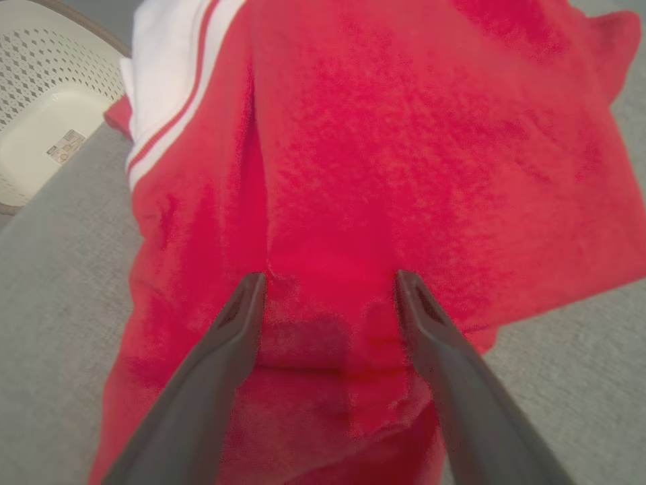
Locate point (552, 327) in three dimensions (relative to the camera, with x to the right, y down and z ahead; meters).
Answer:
(0.080, 0.029, 0.108)

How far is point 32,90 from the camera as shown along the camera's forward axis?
48.4 centimetres

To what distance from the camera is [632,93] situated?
153mm

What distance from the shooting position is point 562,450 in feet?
0.316

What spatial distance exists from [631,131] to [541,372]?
0.125m

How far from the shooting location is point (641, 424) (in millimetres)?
101

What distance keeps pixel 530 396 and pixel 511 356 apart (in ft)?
0.045

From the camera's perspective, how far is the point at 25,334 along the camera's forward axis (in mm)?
110

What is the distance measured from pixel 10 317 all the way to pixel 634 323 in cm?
22.1

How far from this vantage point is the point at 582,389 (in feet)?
0.338

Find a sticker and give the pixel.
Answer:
(65,146)

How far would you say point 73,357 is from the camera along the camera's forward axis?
0.108 meters

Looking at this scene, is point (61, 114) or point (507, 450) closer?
point (507, 450)

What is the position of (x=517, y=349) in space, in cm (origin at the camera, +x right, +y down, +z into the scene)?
(6.5, 3.6, 10.5)

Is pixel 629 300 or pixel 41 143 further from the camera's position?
pixel 41 143

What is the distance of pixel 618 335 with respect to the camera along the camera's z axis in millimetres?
110

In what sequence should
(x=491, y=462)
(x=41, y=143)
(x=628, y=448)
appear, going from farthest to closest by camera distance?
(x=41, y=143), (x=628, y=448), (x=491, y=462)

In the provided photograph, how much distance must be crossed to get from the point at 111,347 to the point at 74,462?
35 mm
